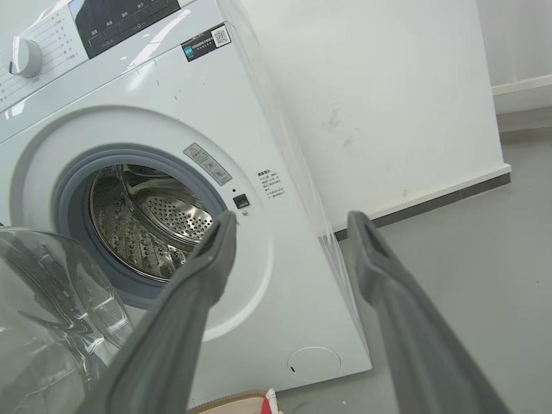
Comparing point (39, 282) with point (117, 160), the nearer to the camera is point (39, 282).
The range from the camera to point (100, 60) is 40.6 cm.
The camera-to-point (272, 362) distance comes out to 61.6 cm.
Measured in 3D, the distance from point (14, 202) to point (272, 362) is 58.8 cm.
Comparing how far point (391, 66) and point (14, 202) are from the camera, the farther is point (391, 66).
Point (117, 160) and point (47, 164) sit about 13.3 cm from each other.
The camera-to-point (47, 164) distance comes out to 48.7 cm.
